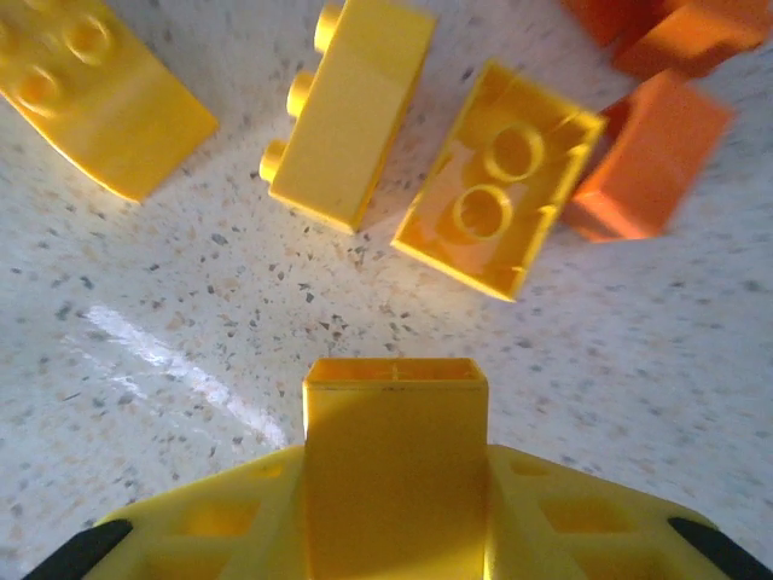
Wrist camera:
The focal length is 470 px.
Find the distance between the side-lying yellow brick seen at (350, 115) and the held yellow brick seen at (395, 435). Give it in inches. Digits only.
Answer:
2.5
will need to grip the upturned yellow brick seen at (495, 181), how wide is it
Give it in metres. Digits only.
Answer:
0.031
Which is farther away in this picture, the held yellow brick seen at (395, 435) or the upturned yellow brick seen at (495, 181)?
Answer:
upturned yellow brick
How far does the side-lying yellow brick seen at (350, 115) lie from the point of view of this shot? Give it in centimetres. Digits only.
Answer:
9.9
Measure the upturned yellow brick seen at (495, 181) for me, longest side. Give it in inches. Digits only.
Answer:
1.9
